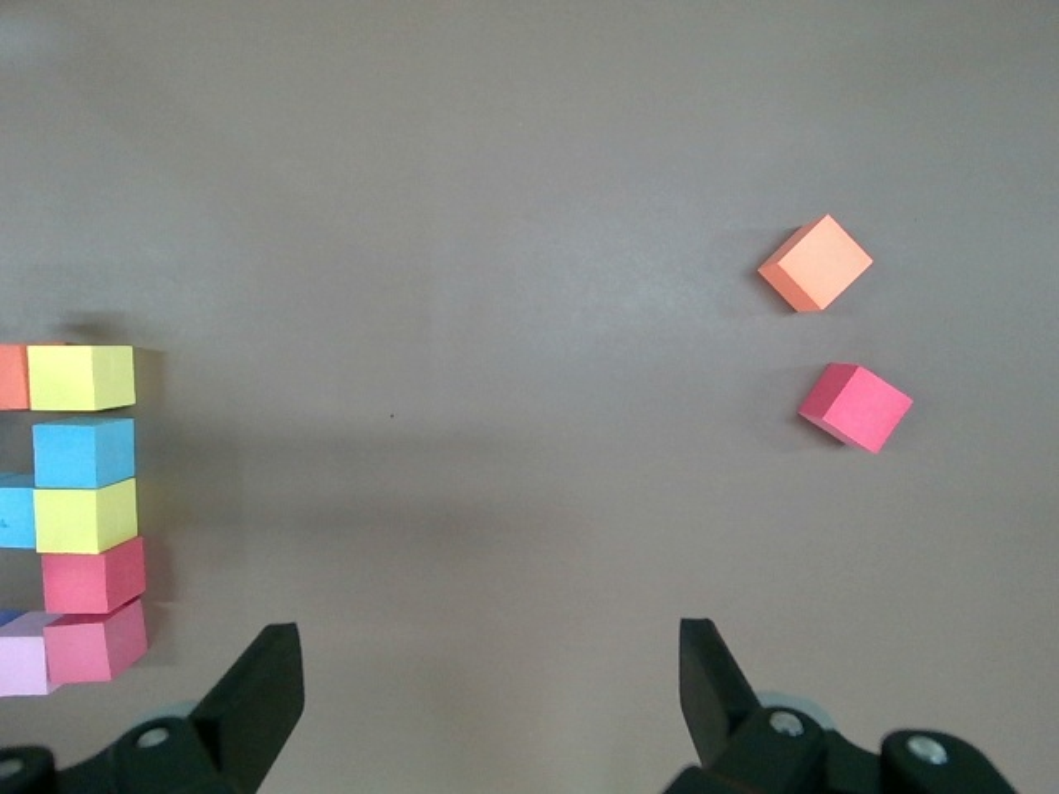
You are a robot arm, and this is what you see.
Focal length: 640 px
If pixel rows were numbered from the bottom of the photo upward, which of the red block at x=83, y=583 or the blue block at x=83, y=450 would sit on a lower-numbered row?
the red block

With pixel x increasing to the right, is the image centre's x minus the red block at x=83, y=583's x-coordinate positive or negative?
positive

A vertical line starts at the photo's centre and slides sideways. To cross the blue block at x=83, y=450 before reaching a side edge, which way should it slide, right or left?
left

